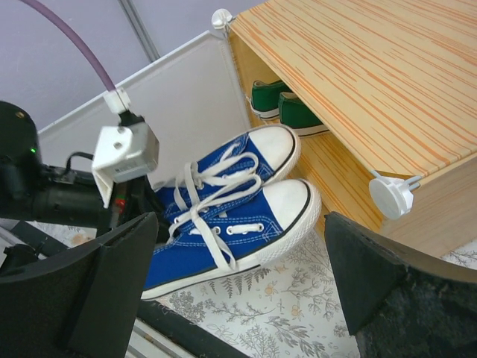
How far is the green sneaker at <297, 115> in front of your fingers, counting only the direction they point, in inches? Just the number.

12.3

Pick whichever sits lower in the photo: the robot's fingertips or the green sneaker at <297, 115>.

the robot's fingertips

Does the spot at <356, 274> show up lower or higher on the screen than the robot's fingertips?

lower

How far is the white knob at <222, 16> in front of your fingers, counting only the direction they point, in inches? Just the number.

16.5

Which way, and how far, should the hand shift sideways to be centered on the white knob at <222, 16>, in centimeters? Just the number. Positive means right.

-3.1

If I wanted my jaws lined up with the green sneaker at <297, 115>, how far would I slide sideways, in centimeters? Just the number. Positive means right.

+9.2

